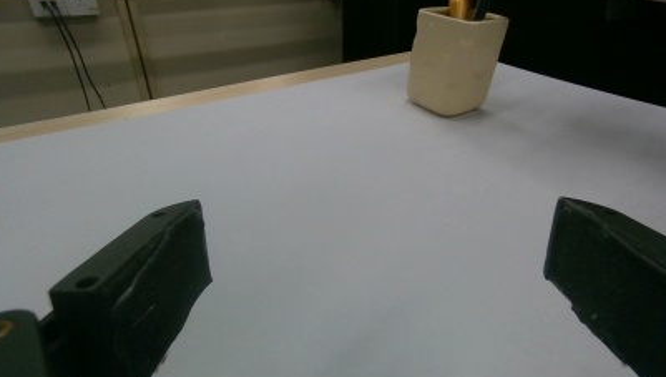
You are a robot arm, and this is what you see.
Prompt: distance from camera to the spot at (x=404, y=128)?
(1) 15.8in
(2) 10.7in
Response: 1

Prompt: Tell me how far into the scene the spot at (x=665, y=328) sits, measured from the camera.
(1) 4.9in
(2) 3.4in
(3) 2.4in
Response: 3

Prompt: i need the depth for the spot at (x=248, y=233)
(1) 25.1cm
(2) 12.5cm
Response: 1

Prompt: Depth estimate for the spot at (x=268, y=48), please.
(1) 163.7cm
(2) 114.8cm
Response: 1

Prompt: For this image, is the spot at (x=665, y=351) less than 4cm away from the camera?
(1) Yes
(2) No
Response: 2

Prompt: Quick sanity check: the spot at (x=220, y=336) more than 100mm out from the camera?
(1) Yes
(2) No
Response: 1

